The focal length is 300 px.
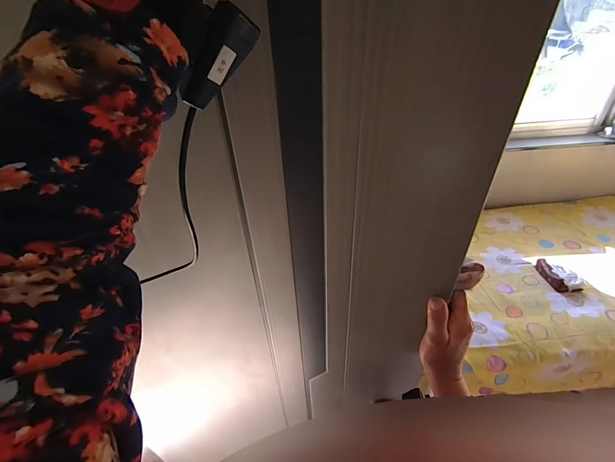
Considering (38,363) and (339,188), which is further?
(339,188)

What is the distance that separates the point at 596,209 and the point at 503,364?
1.280 meters

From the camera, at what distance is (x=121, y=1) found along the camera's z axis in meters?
0.145

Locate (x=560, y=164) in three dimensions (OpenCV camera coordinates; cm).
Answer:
(146.1, -38.5, 175.1)

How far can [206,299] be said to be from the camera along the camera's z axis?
479 millimetres

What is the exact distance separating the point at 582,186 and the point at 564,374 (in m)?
1.183

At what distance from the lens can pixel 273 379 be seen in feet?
1.955

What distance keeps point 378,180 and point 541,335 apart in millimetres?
1231

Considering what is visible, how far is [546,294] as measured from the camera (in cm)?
127.0

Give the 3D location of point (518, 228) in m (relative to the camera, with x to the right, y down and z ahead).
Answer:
(1.142, -0.014, 1.642)

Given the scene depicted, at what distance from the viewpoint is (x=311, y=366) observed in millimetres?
542

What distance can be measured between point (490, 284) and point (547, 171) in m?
0.944

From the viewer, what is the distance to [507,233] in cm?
163.1

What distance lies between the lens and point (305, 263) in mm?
389

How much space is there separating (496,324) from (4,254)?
1.397 meters

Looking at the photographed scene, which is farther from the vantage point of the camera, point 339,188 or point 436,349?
point 436,349

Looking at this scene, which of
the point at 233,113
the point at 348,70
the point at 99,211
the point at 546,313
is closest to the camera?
the point at 99,211

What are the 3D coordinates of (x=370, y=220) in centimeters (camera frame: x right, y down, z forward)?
(6.9, -1.1, 33.2)

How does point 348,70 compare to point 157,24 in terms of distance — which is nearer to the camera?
point 157,24

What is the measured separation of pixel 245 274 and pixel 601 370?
4.713ft

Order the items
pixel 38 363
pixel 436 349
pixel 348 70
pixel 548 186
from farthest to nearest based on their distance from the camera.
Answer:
pixel 548 186
pixel 436 349
pixel 348 70
pixel 38 363

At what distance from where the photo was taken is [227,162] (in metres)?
0.317

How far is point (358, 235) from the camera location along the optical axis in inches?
13.69
